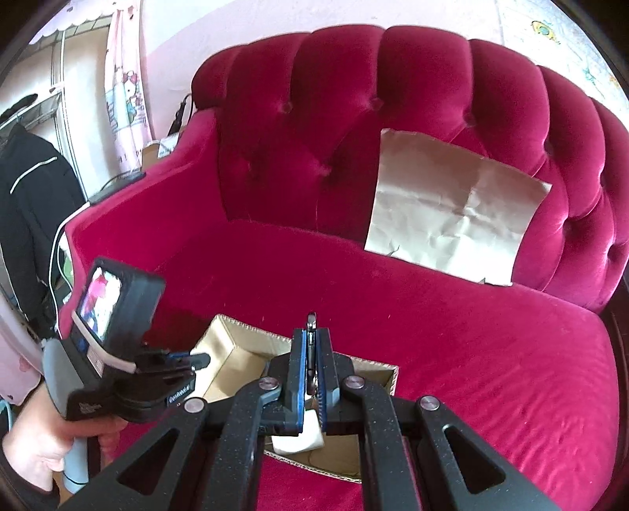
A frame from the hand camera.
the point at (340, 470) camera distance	19 cm
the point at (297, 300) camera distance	37 cm
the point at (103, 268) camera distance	14 cm
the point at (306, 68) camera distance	36 cm
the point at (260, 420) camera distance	6 cm
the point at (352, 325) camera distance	33 cm
